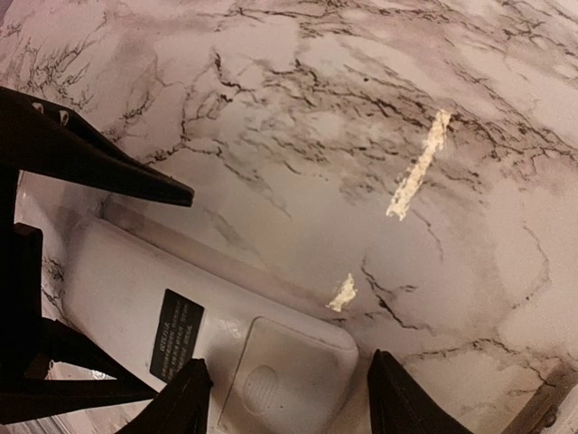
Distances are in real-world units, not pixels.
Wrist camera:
**Question:** distance pixel (286, 199) and pixel (159, 228)
Reply in plain English.
**Answer:** roughly 5.8 centimetres

**Question:** Distance from pixel (74, 330) to pixel (525, 385)? Reply in plain English.
**Answer:** Around 20.0 centimetres.

**Question:** depth from camera for pixel (286, 199)
Reply in plain English.
**Answer:** Its depth is about 11.2 centimetres.

**Question:** Let me check the distance from pixel (307, 337) to pixel (218, 199). Reply in plain English.
**Answer:** That's roughly 6.3 centimetres.

**Question:** What is the distance between the camera and pixel (307, 337)? Reply in plain English.
**Answer:** I'd estimate 8.8 centimetres.

**Question:** Please verify whether the lens is less than 40 centimetres from pixel (81, 32). Write 1 for yes and 0 for no.
**Answer:** 1

**Question:** Work out how far pixel (525, 385) is from the camera's viewpoint. Reply in plain English.
**Answer:** Depth: 7.7 centimetres.

